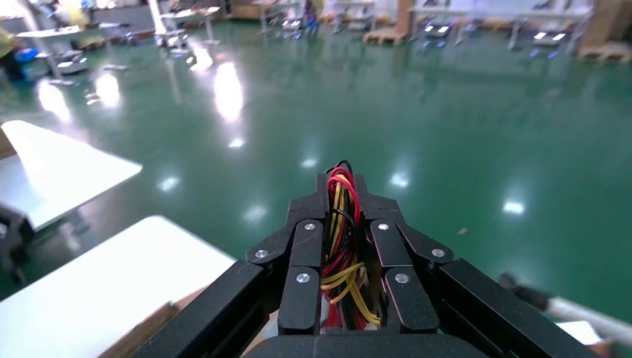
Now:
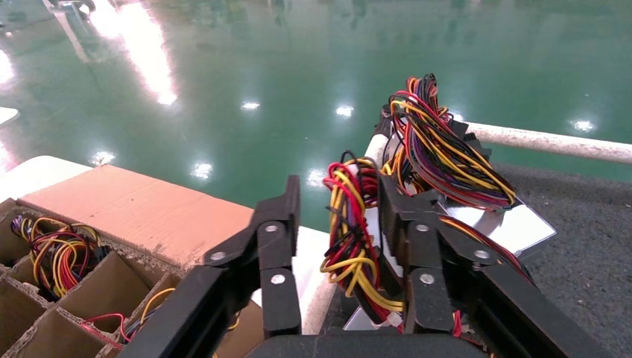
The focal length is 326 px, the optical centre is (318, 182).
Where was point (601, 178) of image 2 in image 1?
out of view
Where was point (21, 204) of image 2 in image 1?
[175, 310]
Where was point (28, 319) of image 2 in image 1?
out of view
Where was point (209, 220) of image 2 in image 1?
hidden
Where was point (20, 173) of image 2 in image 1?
[138, 231]
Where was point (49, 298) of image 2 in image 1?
out of view
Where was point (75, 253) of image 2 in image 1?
out of view
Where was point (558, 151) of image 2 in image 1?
out of view
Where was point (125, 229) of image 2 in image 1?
out of view
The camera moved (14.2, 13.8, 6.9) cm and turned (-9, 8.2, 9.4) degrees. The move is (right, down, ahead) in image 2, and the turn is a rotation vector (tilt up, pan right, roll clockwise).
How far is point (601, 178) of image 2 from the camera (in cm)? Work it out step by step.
In image 1: out of view, so can't triangulate
Depth ≈ 50.5 cm
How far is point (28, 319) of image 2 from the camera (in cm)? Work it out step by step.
In image 1: out of view, so can't triangulate
Depth ≈ 41.0 cm
